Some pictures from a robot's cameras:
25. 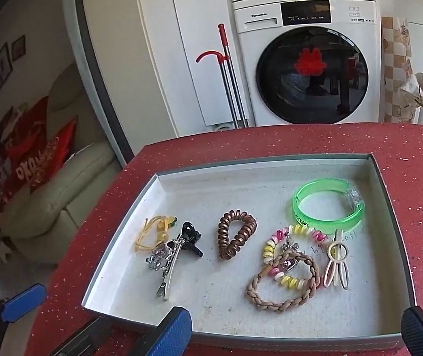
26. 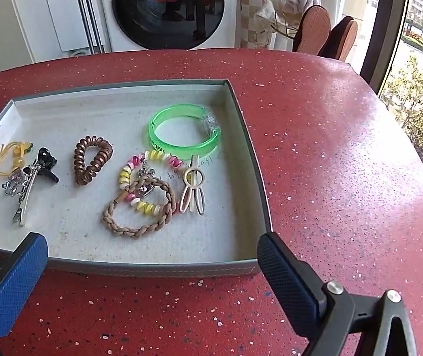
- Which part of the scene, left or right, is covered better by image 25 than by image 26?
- left
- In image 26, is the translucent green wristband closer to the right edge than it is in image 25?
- no
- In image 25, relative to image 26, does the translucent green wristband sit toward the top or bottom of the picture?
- bottom
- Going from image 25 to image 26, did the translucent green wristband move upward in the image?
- yes
